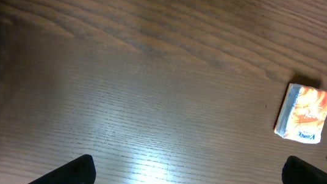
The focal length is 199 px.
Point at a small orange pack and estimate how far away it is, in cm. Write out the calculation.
Pixel: (304, 114)
Endpoints: (295, 140), (310, 87)
Size in the image = √((310 - 295)² + (140 - 87)²) = 55 px
True size ≈ 7.2 cm
Distance = focal length · true size / size in the image = 199 · 7.2 / 55 = 26.1 cm
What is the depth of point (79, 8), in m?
0.220
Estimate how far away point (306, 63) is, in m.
0.276
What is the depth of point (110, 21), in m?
0.227
